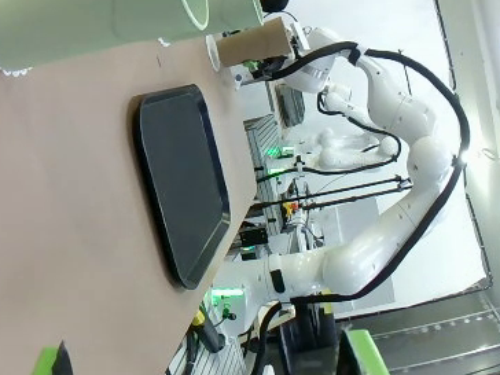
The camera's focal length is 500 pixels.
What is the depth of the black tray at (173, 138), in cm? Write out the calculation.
True size: about 28.3 cm
Edges: (162, 92), (205, 271)
Apparent size = sqrt((205 - 162)^2 + (271 - 92)^2) = 184 px
Distance from the camera = focal length * true size / apparent size = 500 * 28.3 / 184 = 76.9 cm
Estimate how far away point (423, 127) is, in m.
1.090
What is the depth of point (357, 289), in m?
1.068
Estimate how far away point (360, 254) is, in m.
1.073
